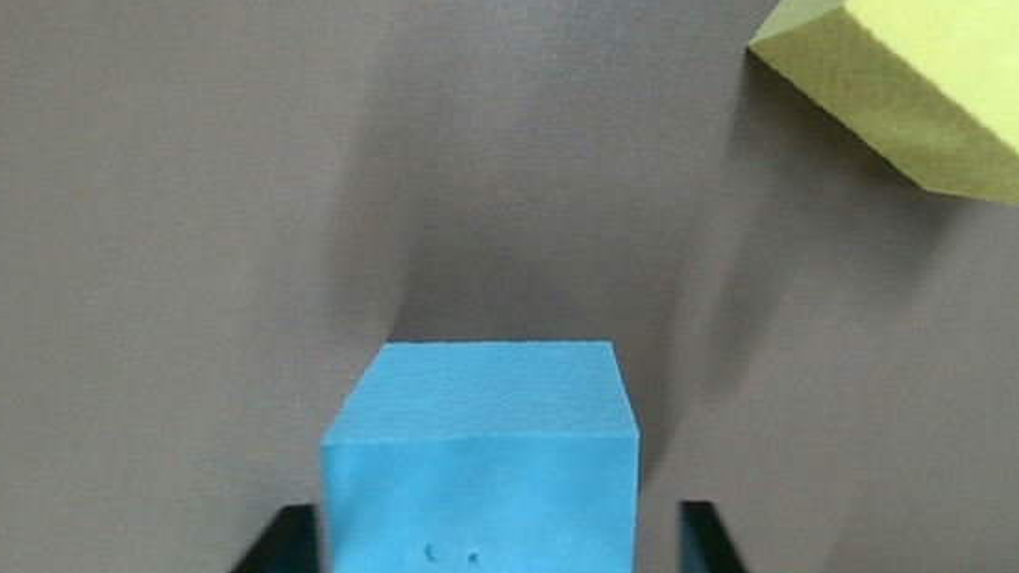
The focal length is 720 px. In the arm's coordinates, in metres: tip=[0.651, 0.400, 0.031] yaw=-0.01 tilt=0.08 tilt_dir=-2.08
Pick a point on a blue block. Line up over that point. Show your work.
Blue block: at (478, 540)
Spot straight below the gripper: (499, 523)
Gap right in the image ≈ -0.001 m
Gap up in the image ≈ 0.013 m (measured parallel to the ground, though from here the point appears below the landing spot)
Image right, in the arm's axes = (cos(yaw), sin(yaw)) = (cos(-0.01), sin(-0.01)) = (1.000, -0.010)
Image up, in the arm's axes = (-sin(yaw), cos(yaw)) = (0.010, 1.000)
Move = gap right × image right + gap up × image up = -0.001 × (1.000, -0.010) + 0.013 × (0.010, 1.000) = (-0.001, 0.013) m
Target = tip + move = (0.651, 0.400) + (-0.001, 0.013) = (0.650, 0.413) m
Distance to move = √((-0.001)² + 0.013²) = 0.013 m
Already lined up (within 0.02 m)? 0.013 < 0.02, so yes
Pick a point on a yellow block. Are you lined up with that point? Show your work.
Yellow block: at (968, 23)
Spot straight below the gripper: (499, 523)
Gap right in the image ≈ 0.082 m
Gap up in the image ≈ 0.106 m
Image right, in the arm's axes = (cos(yaw), sin(yaw)) = (cos(-0.01), sin(-0.01)) = (1.000, -0.010)
Image up, in the arm's axes = (-sin(yaw), cos(yaw)) = (0.010, 1.000)
Move = gap right × image right + gap up × image up = 0.082 × (1.000, -0.010) + 0.106 × (0.010, 1.000) = (0.083, 0.105) m
Target = tip + move = (0.651, 0.400) + (0.083, 0.105) = (0.734, 0.505) m
Distance to move = √(0.083² + 0.105²) = 0.134 m
Lined up (within 0.02 m)? 0.134 ≥ 0.02, so no
